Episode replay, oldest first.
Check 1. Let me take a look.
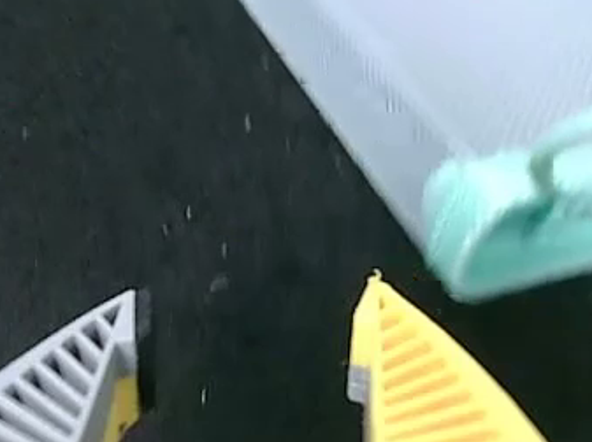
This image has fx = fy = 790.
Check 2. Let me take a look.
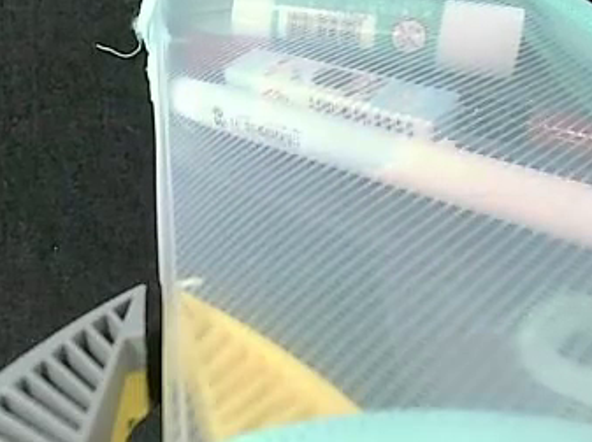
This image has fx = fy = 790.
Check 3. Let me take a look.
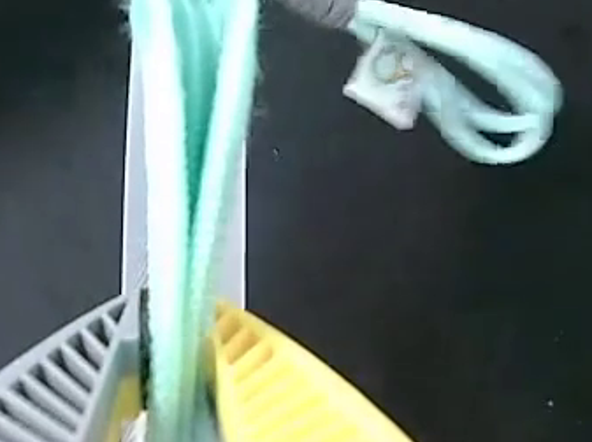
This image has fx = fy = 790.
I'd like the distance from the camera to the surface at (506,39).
About 37.0 cm
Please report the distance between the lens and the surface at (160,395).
About 12.1 cm
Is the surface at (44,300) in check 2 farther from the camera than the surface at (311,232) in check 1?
Yes
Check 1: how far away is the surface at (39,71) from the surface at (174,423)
About 12.6 cm
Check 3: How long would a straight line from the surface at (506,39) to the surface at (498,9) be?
About 1.7 cm
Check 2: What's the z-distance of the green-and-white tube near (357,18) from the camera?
About 23.6 cm
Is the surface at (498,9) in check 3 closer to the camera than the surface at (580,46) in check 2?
No
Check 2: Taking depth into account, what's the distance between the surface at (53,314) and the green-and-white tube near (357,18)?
About 13.4 cm
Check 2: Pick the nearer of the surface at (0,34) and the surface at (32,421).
The surface at (32,421)
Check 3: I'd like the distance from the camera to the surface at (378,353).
About 33.7 cm
